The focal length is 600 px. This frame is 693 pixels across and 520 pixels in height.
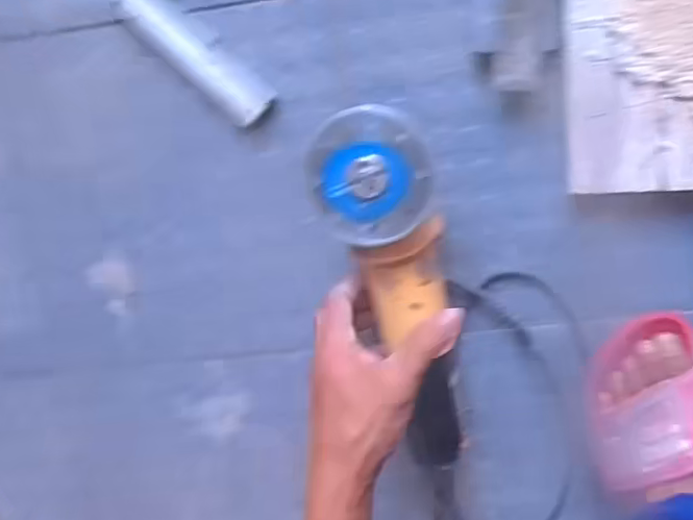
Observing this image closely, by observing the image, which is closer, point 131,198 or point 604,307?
point 604,307

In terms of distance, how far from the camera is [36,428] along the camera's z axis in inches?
24.82

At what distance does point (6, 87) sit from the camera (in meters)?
0.594

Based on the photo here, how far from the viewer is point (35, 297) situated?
0.613 m

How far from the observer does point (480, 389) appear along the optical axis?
52.2cm

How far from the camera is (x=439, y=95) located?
0.477 meters

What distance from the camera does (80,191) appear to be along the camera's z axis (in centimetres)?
58.6

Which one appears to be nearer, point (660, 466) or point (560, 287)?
point (660, 466)

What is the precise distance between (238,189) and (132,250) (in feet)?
0.357

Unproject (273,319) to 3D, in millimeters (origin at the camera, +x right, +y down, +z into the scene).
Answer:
(-57, 49, 555)

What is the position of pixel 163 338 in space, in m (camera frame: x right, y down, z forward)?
(-0.154, 0.065, 0.581)

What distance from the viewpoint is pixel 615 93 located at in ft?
1.377

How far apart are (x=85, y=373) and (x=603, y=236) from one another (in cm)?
48.2

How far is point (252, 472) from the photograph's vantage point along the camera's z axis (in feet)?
1.921

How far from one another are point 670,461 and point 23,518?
0.587m

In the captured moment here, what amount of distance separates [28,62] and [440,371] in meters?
0.455

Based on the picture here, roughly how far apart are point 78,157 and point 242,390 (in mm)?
252

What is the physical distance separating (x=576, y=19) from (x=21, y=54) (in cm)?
48.6

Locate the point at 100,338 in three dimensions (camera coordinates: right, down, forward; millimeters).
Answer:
(-213, 66, 605)

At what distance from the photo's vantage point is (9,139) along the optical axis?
1.988ft

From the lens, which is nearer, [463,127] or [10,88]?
[463,127]

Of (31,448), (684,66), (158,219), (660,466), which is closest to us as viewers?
(684,66)

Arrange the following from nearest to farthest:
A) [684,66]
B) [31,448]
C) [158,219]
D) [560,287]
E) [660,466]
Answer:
[684,66] → [660,466] → [560,287] → [158,219] → [31,448]
